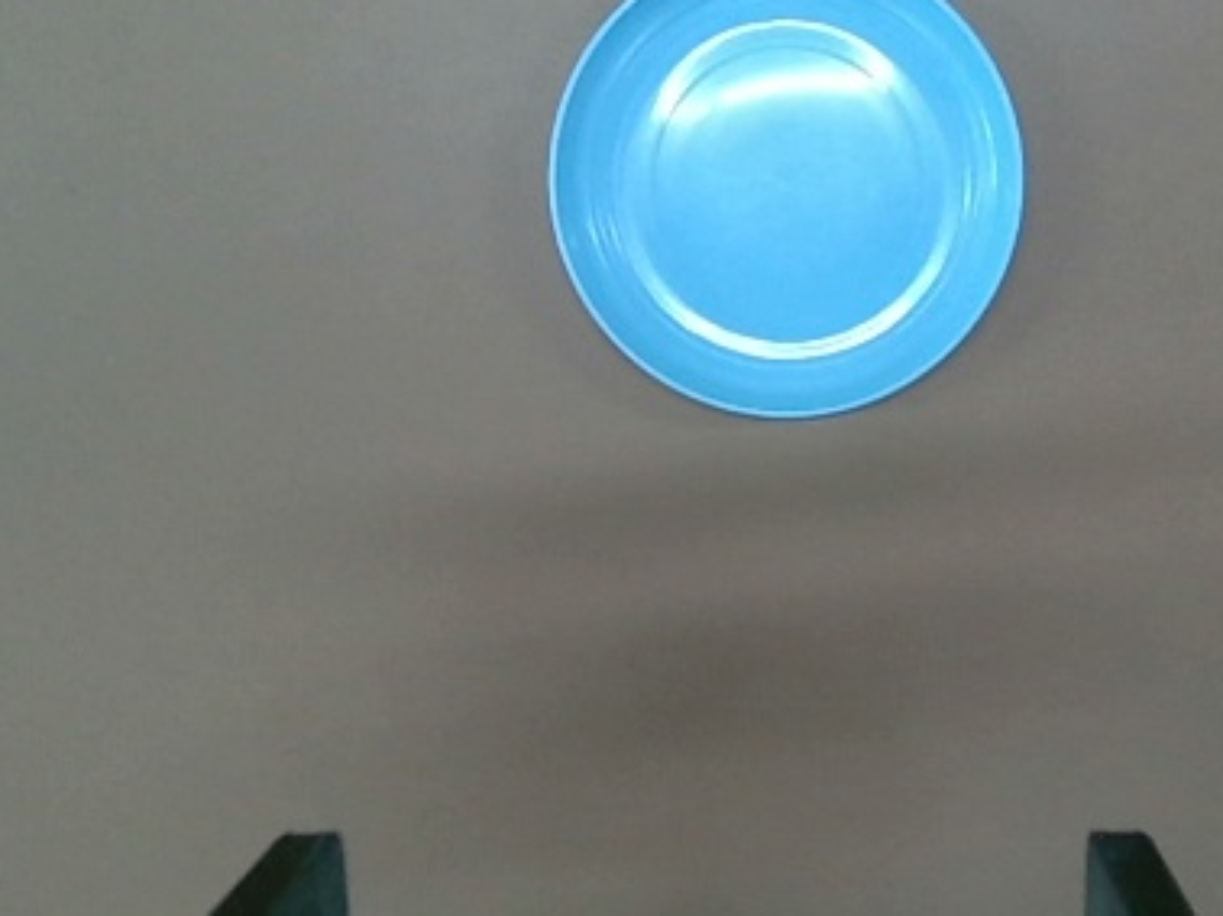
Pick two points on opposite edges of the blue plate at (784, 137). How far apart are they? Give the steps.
Physical size ≈ 19.6 cm
Edge pixels: (551, 178), (1020, 178)
Size in the image = 1020 − 551 = 469 px
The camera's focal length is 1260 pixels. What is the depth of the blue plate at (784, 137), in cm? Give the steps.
Depth = focal length × physical size ÷ size in the image = 1260 × 19.6 ÷ 469 = 52.7 cm
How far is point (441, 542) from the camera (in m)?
0.568
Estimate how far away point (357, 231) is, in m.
0.545
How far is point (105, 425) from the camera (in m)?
0.555
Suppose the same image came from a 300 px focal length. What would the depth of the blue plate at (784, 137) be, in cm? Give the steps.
Depth = focal length × physical size ÷ size in the image = 300 × 19.6 ÷ 469 = 12.5 cm
